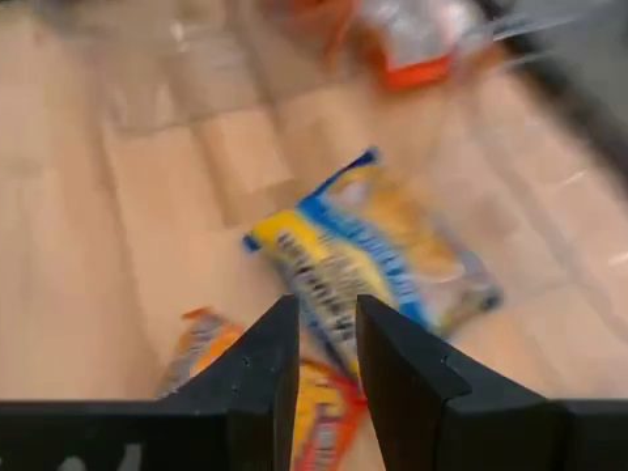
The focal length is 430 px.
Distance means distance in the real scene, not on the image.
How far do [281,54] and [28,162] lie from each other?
0.795 feet

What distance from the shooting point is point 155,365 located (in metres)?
0.264

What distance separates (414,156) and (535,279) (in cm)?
13.2

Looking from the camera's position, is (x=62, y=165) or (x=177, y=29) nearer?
(x=62, y=165)

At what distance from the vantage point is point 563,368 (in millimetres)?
284

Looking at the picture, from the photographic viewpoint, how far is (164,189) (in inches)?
12.83

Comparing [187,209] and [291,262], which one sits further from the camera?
[187,209]

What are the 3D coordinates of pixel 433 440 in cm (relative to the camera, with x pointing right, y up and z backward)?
(1.8, -3.1, -6.5)

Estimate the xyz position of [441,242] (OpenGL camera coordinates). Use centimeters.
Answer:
(8.5, -0.5, -28.8)

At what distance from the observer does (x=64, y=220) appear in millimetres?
307

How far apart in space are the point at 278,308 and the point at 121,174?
0.284 metres

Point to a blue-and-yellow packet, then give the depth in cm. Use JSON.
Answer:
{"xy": [366, 263], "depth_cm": 26.7}

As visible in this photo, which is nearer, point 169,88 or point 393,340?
point 393,340

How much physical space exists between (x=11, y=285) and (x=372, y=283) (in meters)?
0.246

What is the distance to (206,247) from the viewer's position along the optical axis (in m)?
0.305

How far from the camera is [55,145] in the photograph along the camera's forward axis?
0.338m

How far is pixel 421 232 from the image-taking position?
286mm

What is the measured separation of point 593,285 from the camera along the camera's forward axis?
31.4 centimetres
